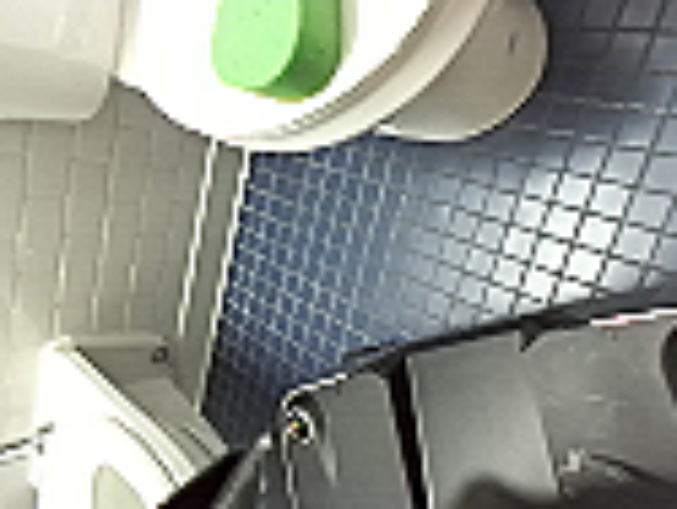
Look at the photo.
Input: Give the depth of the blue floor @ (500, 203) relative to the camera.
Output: 80.5 cm, roughly.
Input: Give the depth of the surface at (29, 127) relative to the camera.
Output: 83.5 cm, roughly.
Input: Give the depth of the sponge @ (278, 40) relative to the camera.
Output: 40.1 cm, roughly.
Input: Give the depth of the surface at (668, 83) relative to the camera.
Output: 65.4 cm, roughly.
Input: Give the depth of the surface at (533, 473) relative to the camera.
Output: 53.4 cm, roughly.
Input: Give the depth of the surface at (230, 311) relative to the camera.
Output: 127.1 cm, roughly.
